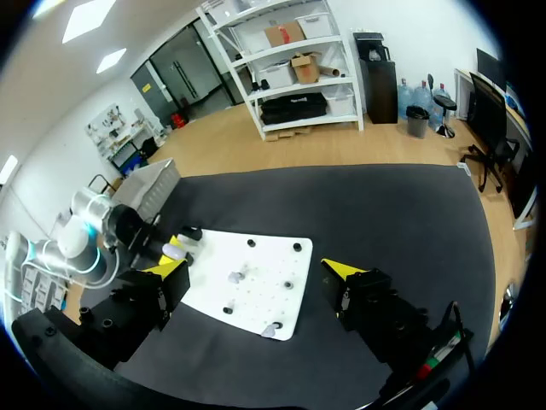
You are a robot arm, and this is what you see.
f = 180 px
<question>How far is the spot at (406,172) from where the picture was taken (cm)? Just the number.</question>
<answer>27.9</answer>
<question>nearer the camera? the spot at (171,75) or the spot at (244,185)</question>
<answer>spot at (244,185)</answer>
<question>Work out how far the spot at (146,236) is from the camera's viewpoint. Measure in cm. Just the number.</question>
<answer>31.0</answer>
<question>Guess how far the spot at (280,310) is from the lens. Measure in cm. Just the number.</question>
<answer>21.8</answer>
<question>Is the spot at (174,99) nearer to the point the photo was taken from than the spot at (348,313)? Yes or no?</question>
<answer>no</answer>
